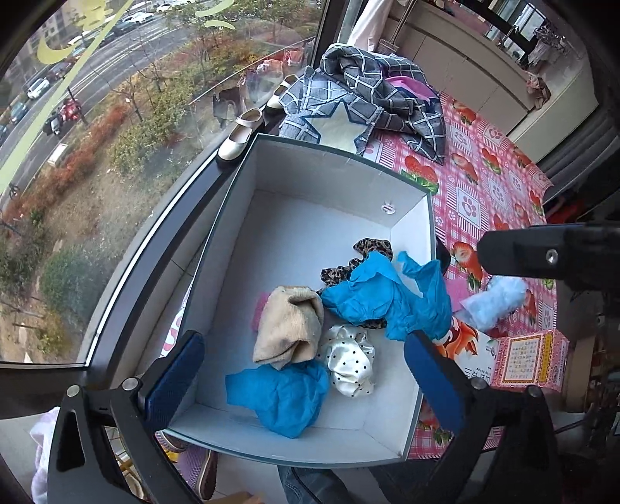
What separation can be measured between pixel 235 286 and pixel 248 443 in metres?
0.168

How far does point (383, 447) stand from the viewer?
0.567 ft

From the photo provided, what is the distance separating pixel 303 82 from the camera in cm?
36.9

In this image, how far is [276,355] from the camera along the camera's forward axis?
186 mm

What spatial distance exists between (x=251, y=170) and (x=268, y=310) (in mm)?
149

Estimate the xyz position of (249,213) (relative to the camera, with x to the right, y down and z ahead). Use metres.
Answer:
(-0.069, -0.064, 0.291)

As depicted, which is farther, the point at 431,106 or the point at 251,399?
the point at 431,106

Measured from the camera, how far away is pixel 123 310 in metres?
0.545

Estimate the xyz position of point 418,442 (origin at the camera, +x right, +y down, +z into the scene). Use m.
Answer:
(0.153, 0.239, 0.227)

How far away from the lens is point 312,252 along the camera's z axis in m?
0.290

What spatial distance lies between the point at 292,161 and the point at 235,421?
11.10 inches

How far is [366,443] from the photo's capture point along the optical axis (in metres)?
0.189

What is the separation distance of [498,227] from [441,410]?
51.5cm

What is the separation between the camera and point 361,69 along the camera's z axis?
0.332 metres

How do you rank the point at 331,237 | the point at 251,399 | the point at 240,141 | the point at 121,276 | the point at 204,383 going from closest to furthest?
the point at 251,399
the point at 204,383
the point at 331,237
the point at 121,276
the point at 240,141

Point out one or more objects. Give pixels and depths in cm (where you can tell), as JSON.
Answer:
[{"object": "cream shoe", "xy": [240, 135], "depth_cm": 71.2}, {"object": "leopard-print scrunchie", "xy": [371, 248]}, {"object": "white polka-dot scrunchie", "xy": [348, 360], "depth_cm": 20.6}, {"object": "beige sock", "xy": [291, 330], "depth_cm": 18.1}, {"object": "open white box", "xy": [310, 186], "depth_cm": 28.4}, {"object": "pink strawberry tablecloth", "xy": [500, 182], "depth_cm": 45.0}]

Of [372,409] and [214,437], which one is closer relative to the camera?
[214,437]

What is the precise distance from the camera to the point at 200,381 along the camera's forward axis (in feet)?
0.723
